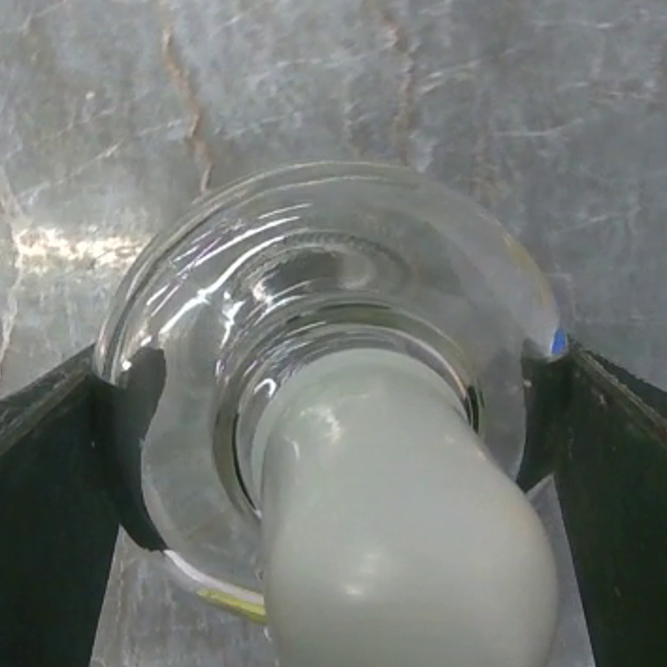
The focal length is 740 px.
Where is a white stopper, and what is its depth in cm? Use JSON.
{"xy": [411, 560], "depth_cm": 7.0}
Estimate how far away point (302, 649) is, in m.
0.070
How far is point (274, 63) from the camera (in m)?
0.169
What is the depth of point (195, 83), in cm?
16.9
